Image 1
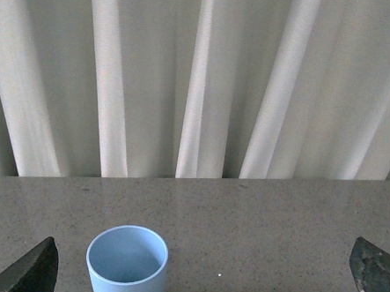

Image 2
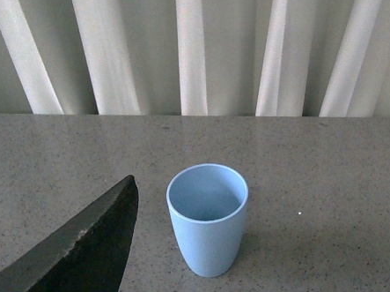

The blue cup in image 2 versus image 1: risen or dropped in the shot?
Risen
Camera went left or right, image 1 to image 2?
Left
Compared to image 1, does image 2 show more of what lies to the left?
Yes
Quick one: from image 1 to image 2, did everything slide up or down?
Up
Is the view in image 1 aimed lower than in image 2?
No
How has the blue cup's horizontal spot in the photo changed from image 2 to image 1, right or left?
Left
